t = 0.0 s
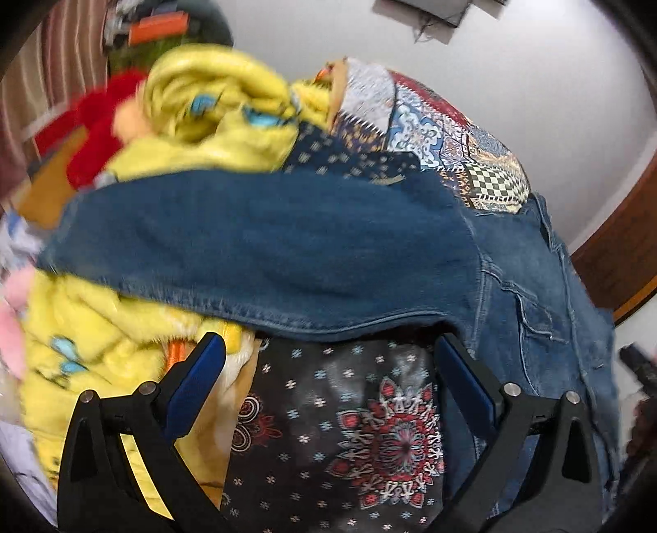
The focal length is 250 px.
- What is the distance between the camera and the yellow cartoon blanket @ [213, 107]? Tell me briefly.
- Looks like 21.4 centimeters.
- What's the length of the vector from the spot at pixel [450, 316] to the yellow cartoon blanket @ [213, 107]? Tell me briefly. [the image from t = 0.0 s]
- Roughly 30.2 centimeters.
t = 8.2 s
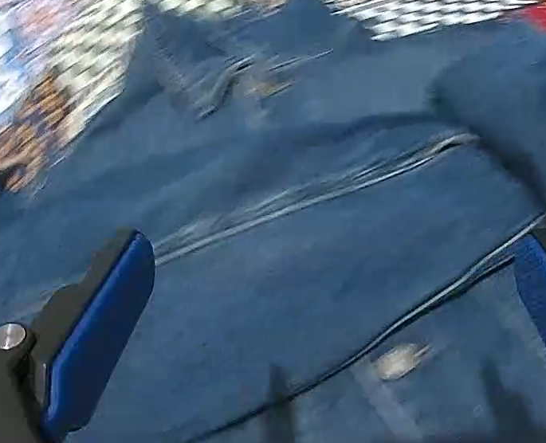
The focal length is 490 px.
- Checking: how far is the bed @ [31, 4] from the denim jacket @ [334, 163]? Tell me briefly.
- Approximately 41.6 centimeters.
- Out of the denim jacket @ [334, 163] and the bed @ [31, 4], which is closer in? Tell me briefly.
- Pretty sure it's the denim jacket.
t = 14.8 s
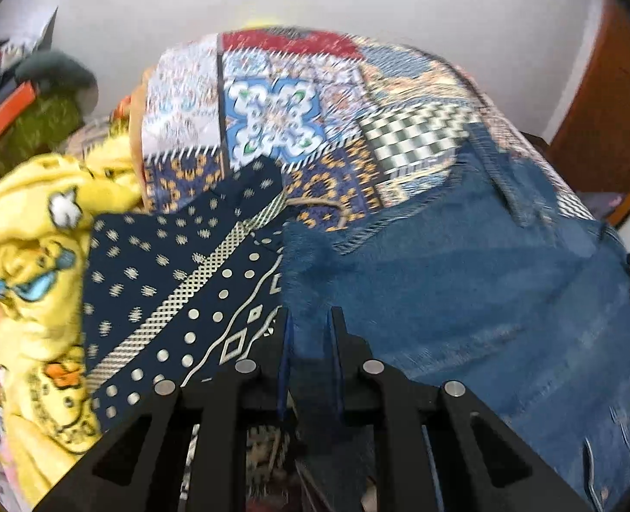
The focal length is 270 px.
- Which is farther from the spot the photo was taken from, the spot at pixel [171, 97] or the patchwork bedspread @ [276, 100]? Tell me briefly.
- Farther: the patchwork bedspread @ [276, 100]
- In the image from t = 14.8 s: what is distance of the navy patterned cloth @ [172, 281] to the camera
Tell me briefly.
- Its depth is about 18.7 centimeters.
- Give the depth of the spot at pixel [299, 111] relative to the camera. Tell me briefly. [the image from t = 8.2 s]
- That's 32.2 centimeters.
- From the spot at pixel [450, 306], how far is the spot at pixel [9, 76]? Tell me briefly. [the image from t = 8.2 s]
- Best guess: 48.5 centimeters.
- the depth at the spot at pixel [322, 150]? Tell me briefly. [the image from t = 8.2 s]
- The camera is 30.9 centimeters from the spot at pixel [322, 150].
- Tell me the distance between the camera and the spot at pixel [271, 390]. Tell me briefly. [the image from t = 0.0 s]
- That's 14.6 centimeters.
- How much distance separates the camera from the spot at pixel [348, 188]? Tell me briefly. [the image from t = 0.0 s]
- It's about 22.7 centimeters away.
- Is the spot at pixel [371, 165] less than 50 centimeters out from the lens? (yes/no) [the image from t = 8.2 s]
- Yes.
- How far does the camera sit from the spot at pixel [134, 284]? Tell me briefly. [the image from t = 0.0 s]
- Close to 13.8 centimeters.
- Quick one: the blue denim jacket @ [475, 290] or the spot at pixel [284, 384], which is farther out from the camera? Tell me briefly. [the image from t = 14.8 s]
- The more distant is the blue denim jacket @ [475, 290].
